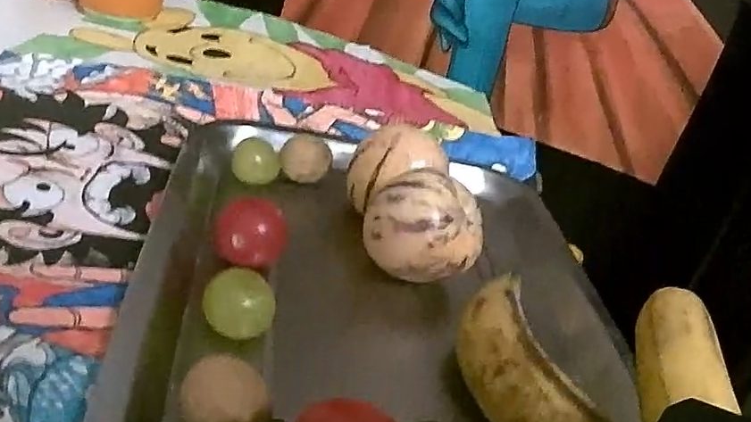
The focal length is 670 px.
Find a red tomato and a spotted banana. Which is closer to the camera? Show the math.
Red tomato: at (248, 230), depth ~ 26.3 cm
Spotted banana: at (531, 383), depth ~ 21.4 cm
Comparison: 21.4 < 26.3
Closer: spotted banana
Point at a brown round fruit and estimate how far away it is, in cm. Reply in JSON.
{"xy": [224, 401], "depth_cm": 18.3}
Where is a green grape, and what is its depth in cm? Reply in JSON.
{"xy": [253, 160], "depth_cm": 33.5}
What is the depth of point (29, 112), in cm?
33.7
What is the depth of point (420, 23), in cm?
82.3
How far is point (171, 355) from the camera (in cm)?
21.6
